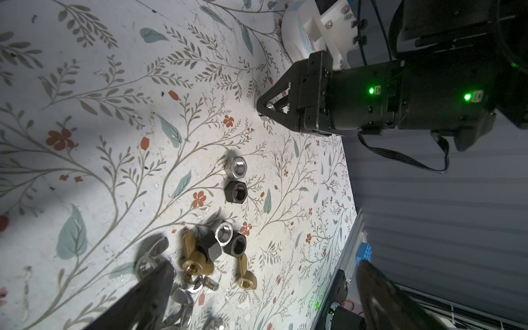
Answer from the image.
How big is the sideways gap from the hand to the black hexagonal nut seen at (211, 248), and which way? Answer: 1.9 inches to the left.
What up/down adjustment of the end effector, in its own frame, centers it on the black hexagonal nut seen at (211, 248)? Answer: 2.1 inches down.
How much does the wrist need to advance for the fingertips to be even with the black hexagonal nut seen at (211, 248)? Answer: 2.4 inches.
